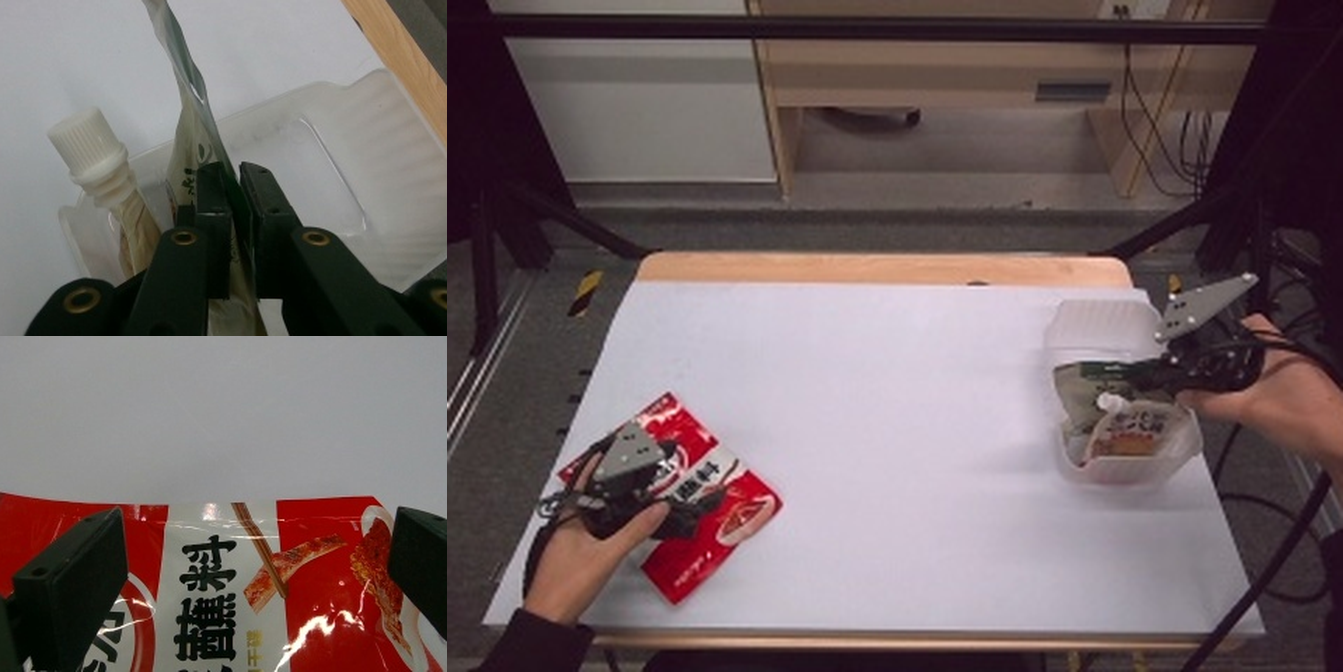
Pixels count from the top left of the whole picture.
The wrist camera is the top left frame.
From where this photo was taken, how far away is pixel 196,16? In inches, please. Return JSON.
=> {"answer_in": 12.1}
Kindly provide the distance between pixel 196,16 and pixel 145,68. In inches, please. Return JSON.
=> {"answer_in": 3.2}
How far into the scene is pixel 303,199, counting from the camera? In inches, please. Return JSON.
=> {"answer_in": 11.0}
